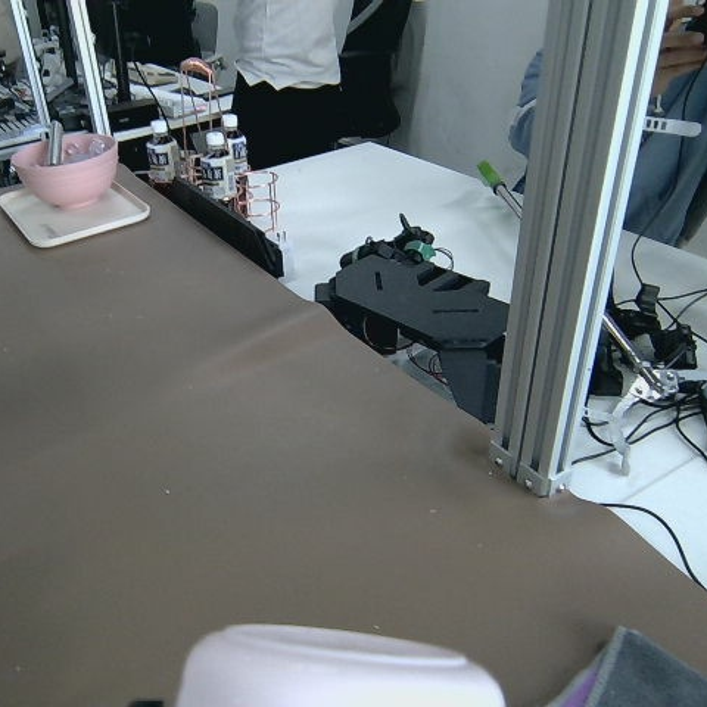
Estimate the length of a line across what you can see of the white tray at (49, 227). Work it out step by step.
True size ≈ 26.2 cm
Edge pixels: (12, 219), (148, 210)
Apparent size = √((148 − 12)² + (219 − 210)²) = 136 px
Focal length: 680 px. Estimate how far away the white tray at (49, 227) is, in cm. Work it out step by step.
Depth = focal length × true size ÷ apparent size = 680 × 26.2 ÷ 136 = 131.0 cm
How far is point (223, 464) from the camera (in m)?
0.662
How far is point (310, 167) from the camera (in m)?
1.679
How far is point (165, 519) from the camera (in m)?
0.607
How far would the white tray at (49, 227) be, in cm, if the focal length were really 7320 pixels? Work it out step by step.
Depth = focal length × true size ÷ apparent size = 7320 × 26.2 ÷ 136 = 1410.2 cm
